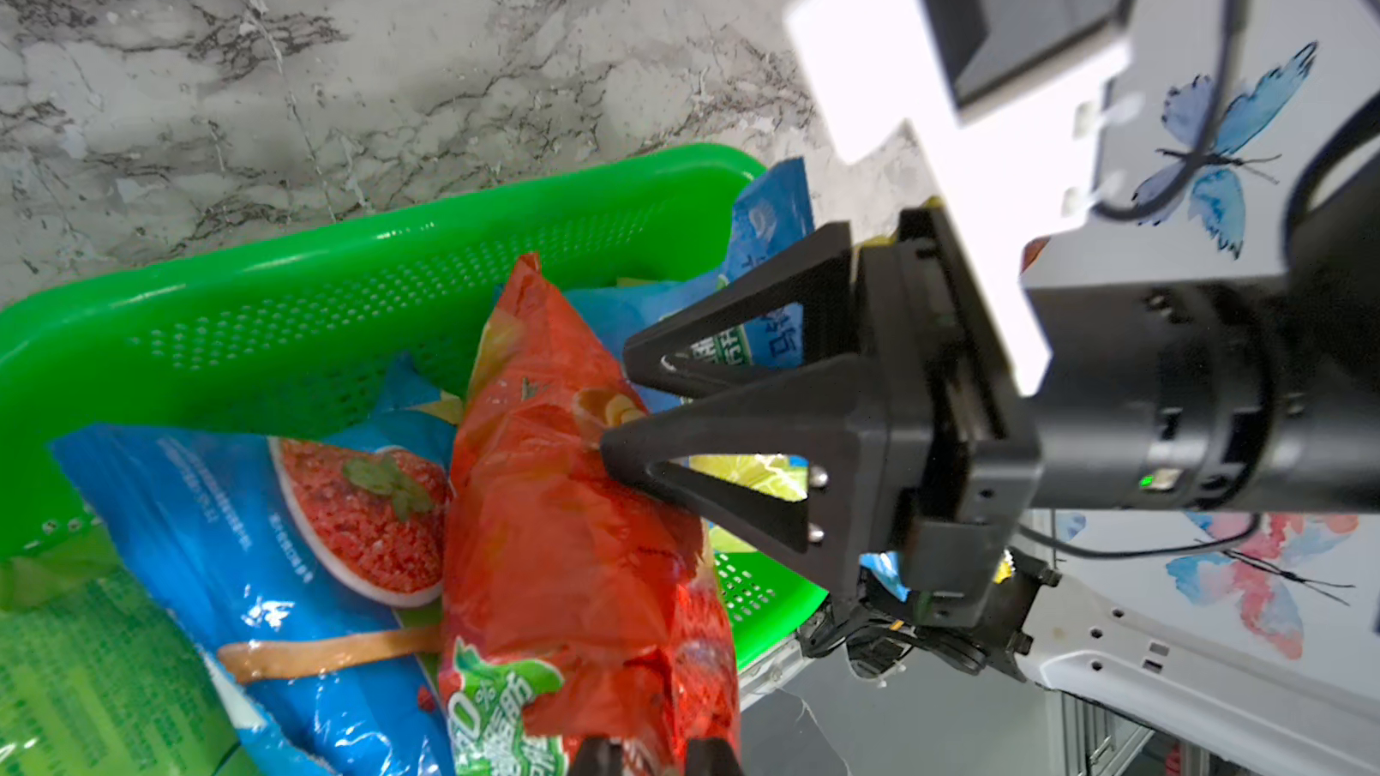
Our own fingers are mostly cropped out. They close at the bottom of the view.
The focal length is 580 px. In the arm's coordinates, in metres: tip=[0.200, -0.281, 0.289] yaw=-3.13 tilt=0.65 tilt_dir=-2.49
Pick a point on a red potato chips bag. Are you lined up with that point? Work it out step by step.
Red potato chips bag: at (590, 646)
Going straight down, the gripper lands at: (622, 729)
Offset right in the image ≈ 0.001 m
Offset up in the image ≈ 0.009 m
Image right, in the arm's axes = (cos(yaw), sin(yaw)) = (cos(-3.13), sin(-3.13)) = (-1.000, -0.012)
Image up, in the arm's axes = (-sin(yaw), cos(yaw)) = (0.012, -1.000)
Move = offset right × image right + offset up × image up = 0.001 × (-1.000, -0.012) + 0.009 × (0.012, -1.000) = (-0.001, -0.009) m
Goal = tip + move = (0.200, -0.281) + (-0.001, -0.009) = (0.199, -0.290) m
Distance to move = √((-0.001)² + (-0.009)²) = 0.009 m
Lined up (within 0.02 m)? 0.009 < 0.02, so yes
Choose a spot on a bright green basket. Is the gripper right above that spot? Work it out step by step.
Bright green basket: at (253, 338)
Going straight down, the gripper lands at: (622, 729)
Offset right in the image ≈ -0.061 m
Offset up in the image ≈ 0.075 m
Image right, in the arm's axes = (cos(yaw), sin(yaw)) = (cos(-3.13), sin(-3.13)) = (-1.000, -0.012)
Image up, in the arm's axes = (-sin(yaw), cos(yaw)) = (0.012, -1.000)
Move = offset right × image right + offset up × image up = -0.061 × (-1.000, -0.012) + 0.075 × (0.012, -1.000) = (0.062, -0.074) m
Goal = tip + move = (0.200, -0.281) + (0.062, -0.074) = (0.262, -0.355) m
Distance to move = √(0.062² + (-0.074)²) = 0.097 m
Lined up (within 0.02 m)? 0.097 ≥ 0.02, so no
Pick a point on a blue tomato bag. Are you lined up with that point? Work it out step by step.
Blue tomato bag: at (276, 538)
Going straight down, the gripper lands at: (622, 729)
Offset right in the image ≈ -0.053 m
Offset up in the image ≈ 0.025 m
Image right, in the arm's axes = (cos(yaw), sin(yaw)) = (cos(-3.13), sin(-3.13)) = (-1.000, -0.012)
Image up, in the arm's axes = (-sin(yaw), cos(yaw)) = (0.012, -1.000)
Move = offset right × image right + offset up × image up = -0.053 × (-1.000, -0.012) + 0.025 × (0.012, -1.000) = (0.053, -0.024) m
Goal = tip + move = (0.200, -0.281) + (0.053, -0.024) = (0.253, -0.305) m
Distance to move = √(0.053² + (-0.024)²) = 0.058 m
Lined up (within 0.02 m)? 0.058 ≥ 0.02, so no
